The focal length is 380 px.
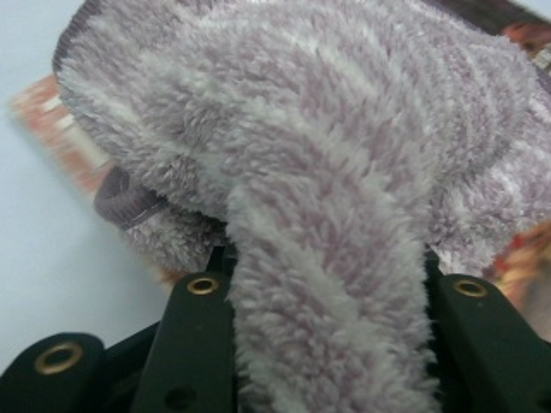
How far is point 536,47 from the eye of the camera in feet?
0.50

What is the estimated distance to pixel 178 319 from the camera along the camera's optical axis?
0.213ft

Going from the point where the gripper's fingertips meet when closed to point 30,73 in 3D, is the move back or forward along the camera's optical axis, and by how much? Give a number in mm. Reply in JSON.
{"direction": "forward", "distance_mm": 52}

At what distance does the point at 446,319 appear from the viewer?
0.07m

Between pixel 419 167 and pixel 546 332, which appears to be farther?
pixel 546 332

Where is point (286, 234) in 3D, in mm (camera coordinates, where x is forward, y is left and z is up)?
(67, -2, -5)

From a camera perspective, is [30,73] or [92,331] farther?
[30,73]

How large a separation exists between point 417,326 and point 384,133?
0.04 metres

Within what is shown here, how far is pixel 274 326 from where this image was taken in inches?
2.45

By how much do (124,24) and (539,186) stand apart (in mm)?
110

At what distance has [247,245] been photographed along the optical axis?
0.07 metres

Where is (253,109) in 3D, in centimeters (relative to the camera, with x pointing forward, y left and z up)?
(7.3, 0.4, 1.9)

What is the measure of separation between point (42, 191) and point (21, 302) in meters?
0.04

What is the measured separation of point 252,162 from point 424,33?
0.174ft

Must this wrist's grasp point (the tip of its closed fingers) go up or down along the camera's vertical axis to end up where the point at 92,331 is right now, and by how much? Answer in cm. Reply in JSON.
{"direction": "down", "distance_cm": 3.0}

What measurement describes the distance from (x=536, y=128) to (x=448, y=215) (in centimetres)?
3.6

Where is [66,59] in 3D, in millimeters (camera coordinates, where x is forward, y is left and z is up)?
(90, 51, 36)

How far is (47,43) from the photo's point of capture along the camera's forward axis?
174 mm

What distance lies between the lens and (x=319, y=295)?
6.3 cm

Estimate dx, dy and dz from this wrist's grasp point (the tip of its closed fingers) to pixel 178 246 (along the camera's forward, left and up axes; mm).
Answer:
(-18, 35, -3)

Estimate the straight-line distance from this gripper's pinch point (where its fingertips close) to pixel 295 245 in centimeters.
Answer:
4.8

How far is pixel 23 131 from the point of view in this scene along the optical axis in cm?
14.9

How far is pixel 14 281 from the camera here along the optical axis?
120 mm

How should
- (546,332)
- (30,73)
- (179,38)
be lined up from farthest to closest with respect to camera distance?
(30,73) → (546,332) → (179,38)

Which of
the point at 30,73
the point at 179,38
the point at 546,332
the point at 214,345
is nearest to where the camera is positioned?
the point at 214,345

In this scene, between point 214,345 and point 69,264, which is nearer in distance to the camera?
point 214,345

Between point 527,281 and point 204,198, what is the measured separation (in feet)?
0.32
